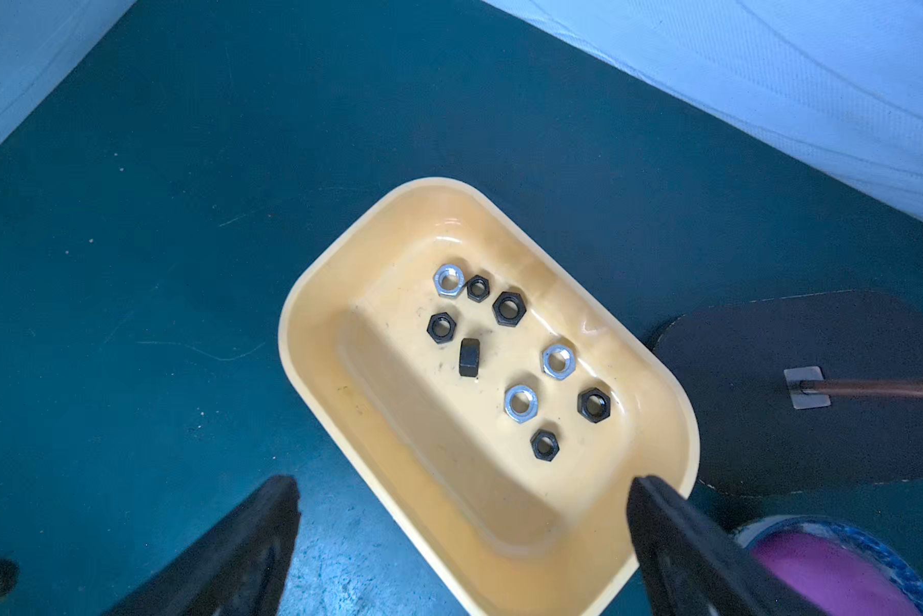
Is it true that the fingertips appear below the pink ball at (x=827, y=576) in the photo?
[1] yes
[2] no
2
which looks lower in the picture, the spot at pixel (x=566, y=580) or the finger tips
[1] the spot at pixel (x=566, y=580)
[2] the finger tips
1
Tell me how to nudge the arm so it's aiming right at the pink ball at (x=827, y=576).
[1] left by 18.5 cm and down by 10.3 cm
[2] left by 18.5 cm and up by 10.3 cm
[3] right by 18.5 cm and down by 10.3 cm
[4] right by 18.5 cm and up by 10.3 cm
3
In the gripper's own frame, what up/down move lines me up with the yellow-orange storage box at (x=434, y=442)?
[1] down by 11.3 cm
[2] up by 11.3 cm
1
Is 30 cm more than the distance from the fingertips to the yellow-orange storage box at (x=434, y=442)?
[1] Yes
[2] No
1
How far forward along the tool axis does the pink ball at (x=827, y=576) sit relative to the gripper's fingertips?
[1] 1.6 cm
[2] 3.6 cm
2
